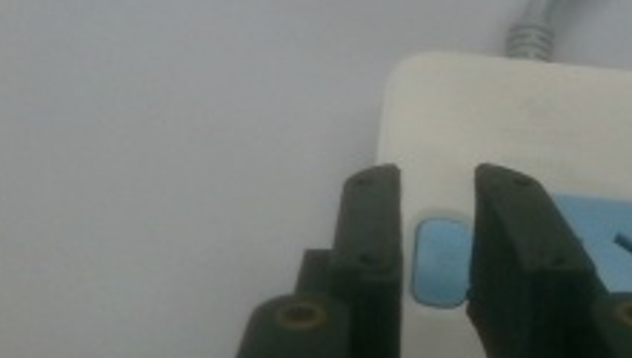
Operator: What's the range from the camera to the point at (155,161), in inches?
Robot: 6.8
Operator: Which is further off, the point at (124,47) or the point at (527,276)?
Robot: point at (124,47)
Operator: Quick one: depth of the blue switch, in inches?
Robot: 5.0
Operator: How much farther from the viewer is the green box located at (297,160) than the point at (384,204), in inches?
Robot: Can't see any green box
